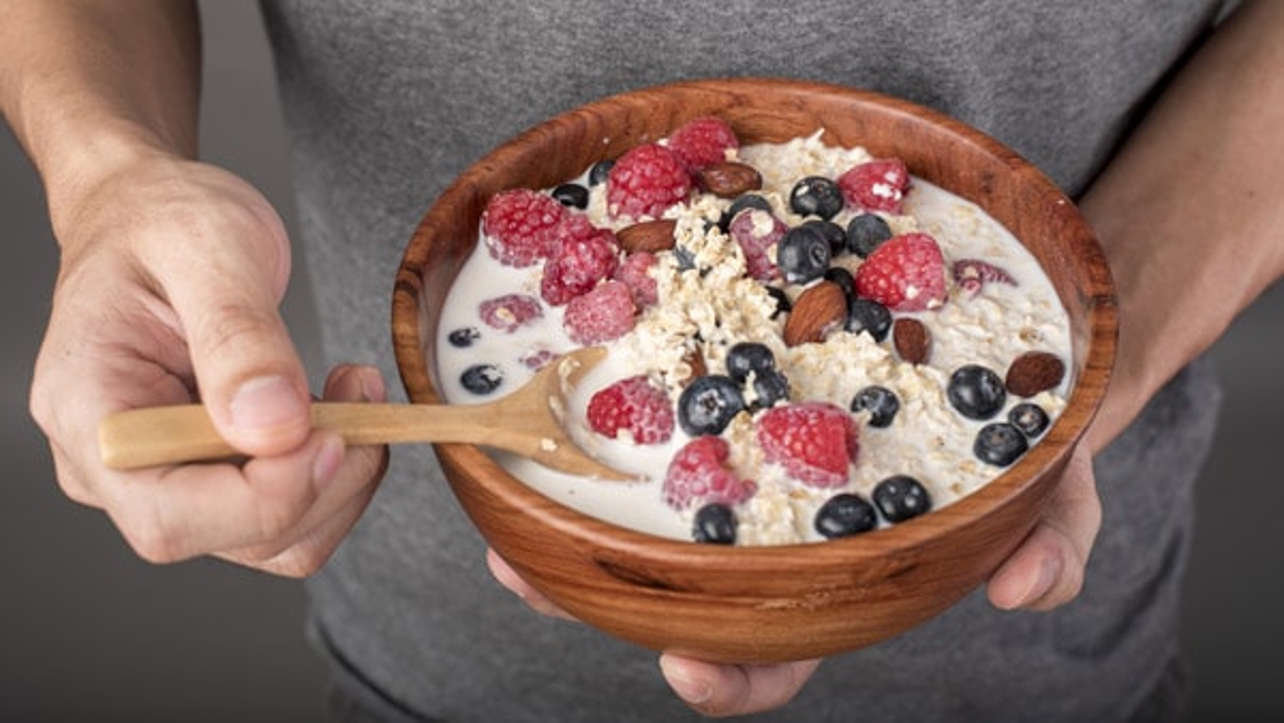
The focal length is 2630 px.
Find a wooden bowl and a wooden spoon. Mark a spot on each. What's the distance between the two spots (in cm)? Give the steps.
Wooden bowl: pixel (784, 574), depth ≈ 64.6 cm
Wooden spoon: pixel (381, 424), depth ≈ 66.9 cm
Offset in the image plane ≈ 10.7 cm
Depth offset = 66.9 − 64.6 = 2.3 cm
Straight-line distance = √(offset in the image plane² + depth offset²) = √(10.7² + 2.3²) = 10.9 cm
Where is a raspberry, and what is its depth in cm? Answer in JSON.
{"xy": [809, 441], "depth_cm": 66.7}
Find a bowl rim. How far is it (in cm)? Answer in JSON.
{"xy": [816, 552], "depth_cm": 64.6}
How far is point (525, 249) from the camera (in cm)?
73.8
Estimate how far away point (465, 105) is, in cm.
84.6
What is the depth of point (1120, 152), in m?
0.88
